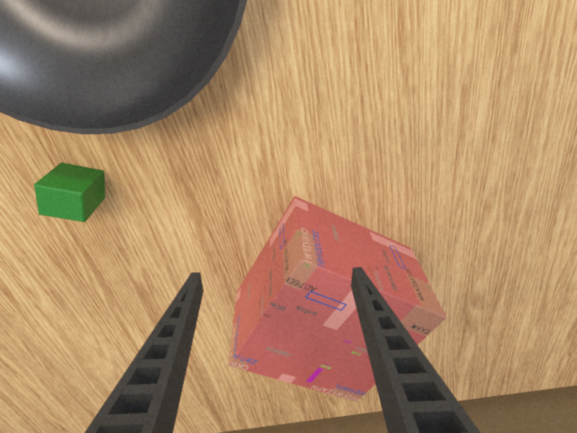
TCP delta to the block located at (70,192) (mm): 117 to the left; 5 up; 73 forward
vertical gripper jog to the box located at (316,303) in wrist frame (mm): 50 down
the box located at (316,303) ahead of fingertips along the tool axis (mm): 35
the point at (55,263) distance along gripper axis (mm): 107
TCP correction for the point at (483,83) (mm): 123 to the right; 57 up
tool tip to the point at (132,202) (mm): 145
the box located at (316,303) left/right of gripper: right
